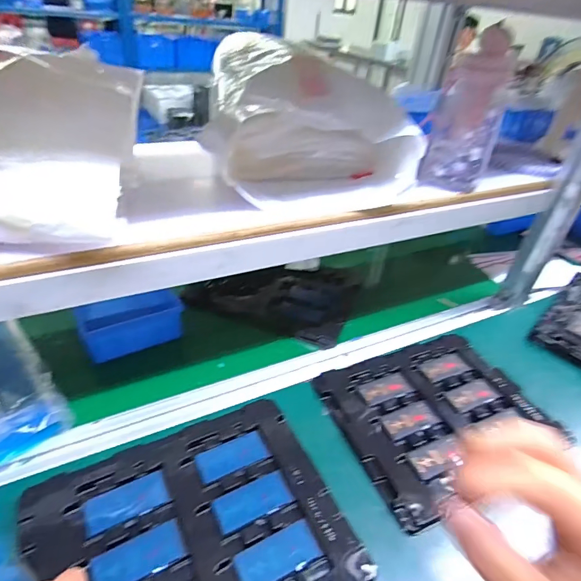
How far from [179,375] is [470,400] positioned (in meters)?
0.401

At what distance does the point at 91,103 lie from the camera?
1.238 feet

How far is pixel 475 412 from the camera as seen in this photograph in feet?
1.730

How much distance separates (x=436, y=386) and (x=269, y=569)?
1.063 feet

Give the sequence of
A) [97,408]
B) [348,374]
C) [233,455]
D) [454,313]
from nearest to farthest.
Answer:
[233,455], [97,408], [348,374], [454,313]

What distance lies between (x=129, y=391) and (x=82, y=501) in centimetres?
15.0

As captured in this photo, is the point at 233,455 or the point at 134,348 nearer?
the point at 233,455

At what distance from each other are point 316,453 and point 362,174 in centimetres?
37.5

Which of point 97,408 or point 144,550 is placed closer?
point 144,550

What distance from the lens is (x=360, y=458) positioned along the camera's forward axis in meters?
0.469

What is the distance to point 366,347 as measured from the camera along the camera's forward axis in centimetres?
61.6

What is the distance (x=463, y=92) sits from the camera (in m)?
0.508

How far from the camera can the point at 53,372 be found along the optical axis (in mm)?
509

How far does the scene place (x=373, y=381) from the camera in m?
0.558

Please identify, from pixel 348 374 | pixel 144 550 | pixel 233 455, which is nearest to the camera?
pixel 144 550

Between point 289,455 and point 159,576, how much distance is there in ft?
0.538

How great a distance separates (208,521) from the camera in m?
0.385

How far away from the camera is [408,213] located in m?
0.514

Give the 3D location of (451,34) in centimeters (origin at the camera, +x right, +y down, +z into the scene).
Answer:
(29.6, -46.9, 73.1)

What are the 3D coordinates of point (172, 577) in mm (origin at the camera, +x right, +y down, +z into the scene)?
(-102, 249, 346)

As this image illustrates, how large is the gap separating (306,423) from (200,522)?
17.4cm

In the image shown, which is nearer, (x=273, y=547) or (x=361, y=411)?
(x=273, y=547)

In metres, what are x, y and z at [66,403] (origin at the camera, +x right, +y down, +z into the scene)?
(-0.266, 0.135, 0.473)
